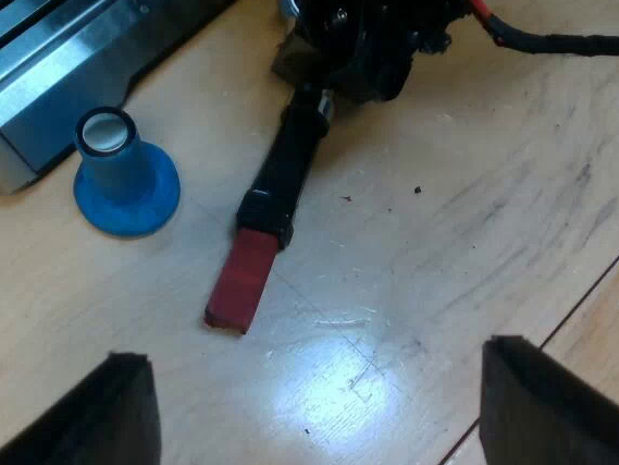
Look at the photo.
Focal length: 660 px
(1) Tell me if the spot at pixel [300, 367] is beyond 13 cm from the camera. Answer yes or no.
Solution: Yes.
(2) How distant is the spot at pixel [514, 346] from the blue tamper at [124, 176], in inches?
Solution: 8.5
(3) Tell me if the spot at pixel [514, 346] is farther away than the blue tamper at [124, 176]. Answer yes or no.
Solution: No.
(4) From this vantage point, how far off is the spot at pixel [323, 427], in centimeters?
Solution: 31.1
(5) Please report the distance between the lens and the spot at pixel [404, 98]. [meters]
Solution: 0.372
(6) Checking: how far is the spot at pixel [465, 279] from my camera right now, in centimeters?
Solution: 34.2
